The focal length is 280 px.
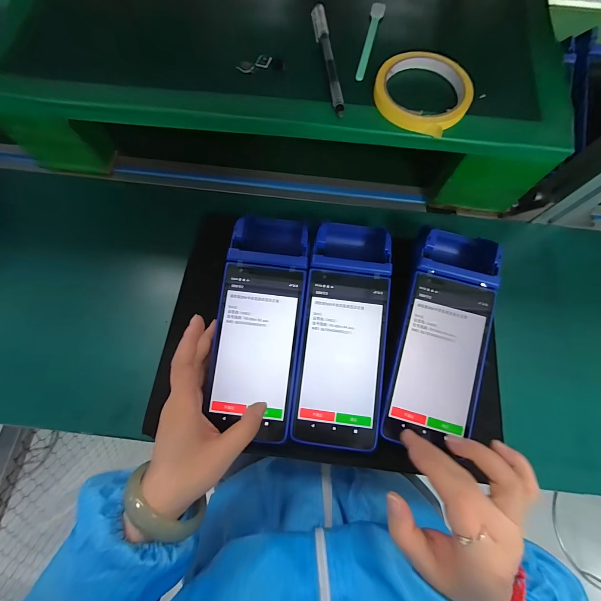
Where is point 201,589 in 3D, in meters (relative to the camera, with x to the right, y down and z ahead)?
(-0.071, 0.208, 0.204)

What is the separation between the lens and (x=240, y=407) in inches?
10.26

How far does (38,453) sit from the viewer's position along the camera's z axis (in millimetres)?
380

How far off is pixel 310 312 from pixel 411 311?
0.323 ft

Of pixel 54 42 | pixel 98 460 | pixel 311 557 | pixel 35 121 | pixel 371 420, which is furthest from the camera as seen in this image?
pixel 98 460

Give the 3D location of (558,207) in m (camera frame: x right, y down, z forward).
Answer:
(0.300, -0.108, 0.328)

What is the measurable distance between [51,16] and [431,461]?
0.609 m

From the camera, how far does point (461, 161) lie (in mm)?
295

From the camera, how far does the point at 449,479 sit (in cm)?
19.4

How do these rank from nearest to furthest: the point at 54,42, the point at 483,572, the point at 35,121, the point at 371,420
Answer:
the point at 483,572
the point at 371,420
the point at 35,121
the point at 54,42

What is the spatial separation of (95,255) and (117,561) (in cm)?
39.8

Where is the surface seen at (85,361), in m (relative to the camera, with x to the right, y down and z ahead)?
(-0.323, 0.091, 0.424)

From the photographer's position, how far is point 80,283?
0.417 m

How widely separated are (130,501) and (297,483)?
0.173 meters

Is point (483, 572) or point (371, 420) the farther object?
point (371, 420)

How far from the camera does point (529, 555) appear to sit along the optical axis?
0.234 m

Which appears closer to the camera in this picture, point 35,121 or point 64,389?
point 35,121

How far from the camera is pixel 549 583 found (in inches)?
8.54

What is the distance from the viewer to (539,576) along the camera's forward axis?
222 mm

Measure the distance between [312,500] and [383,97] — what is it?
0.411 metres

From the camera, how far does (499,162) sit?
0.291 metres

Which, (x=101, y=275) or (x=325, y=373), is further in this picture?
(x=101, y=275)

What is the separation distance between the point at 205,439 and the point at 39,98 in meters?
0.348
